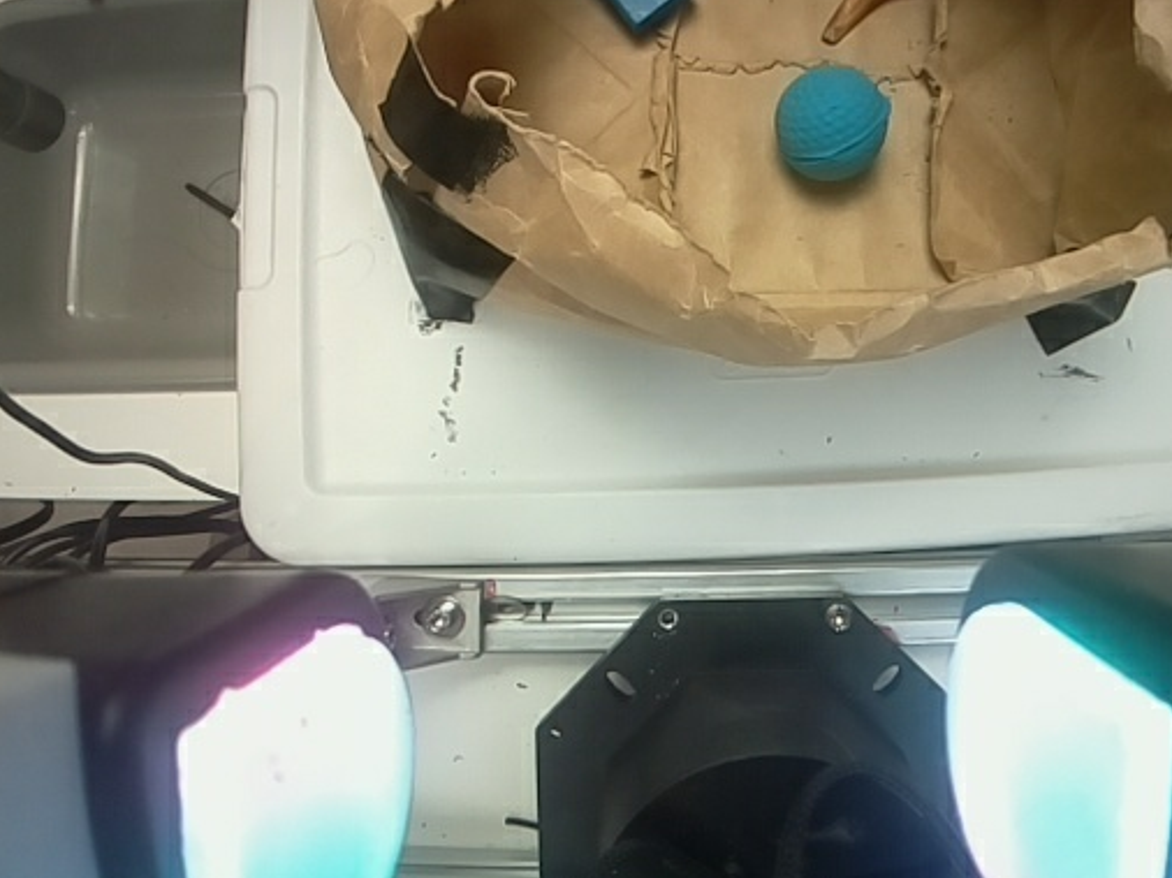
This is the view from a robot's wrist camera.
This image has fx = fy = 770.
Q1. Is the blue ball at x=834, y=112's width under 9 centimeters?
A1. Yes.

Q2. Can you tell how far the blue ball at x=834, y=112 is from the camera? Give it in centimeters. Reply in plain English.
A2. The z-distance from the camera to the blue ball at x=834, y=112 is 27.4 centimeters.

